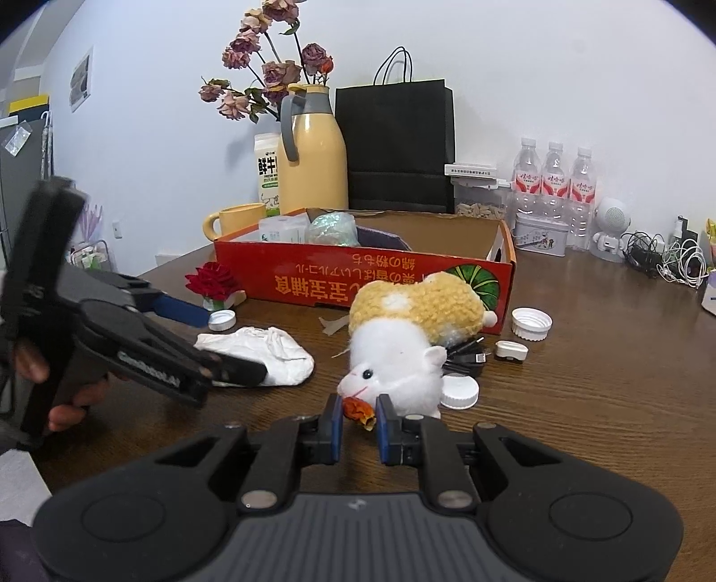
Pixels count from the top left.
What is the depth separation between the surface at column 319, row 345 and the surface at column 473, row 67, the farther of the two?
25.6 centimetres.
How far off is the surface at column 473, row 67 from the surface at column 504, row 104?
11.1 centimetres.
Less than 100 centimetres from the camera: is that where the surface at column 271, row 79 is?
Yep.
In this picture, how far from the camera is the surface at column 504, row 104?
55.8 centimetres.
Depth of the surface at column 389, row 110 from the viewer?
57.9 centimetres.
Which is more close to camera, the surface at column 263, row 366 or the surface at column 95, row 245?
The surface at column 263, row 366.
